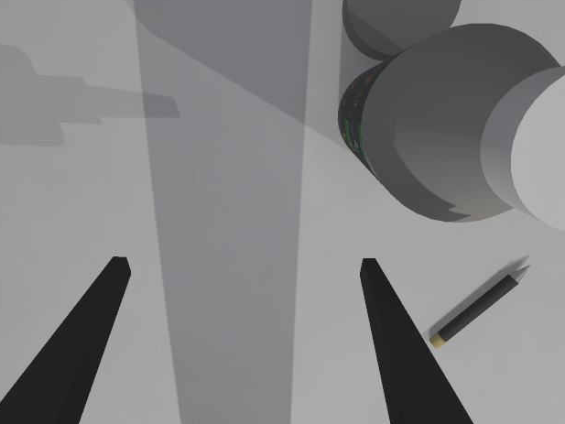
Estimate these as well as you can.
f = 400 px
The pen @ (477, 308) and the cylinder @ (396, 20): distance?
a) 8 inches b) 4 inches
a) 8 inches
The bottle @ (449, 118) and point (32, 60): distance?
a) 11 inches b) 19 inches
a) 11 inches
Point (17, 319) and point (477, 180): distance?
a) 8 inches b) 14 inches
b) 14 inches
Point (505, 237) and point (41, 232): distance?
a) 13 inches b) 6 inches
a) 13 inches
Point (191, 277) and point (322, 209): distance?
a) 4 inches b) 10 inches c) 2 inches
a) 4 inches
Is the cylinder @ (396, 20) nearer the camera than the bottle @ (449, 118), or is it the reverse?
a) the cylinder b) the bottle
b) the bottle
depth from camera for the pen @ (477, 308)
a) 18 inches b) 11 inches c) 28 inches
b) 11 inches
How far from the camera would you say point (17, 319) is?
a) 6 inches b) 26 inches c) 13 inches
c) 13 inches
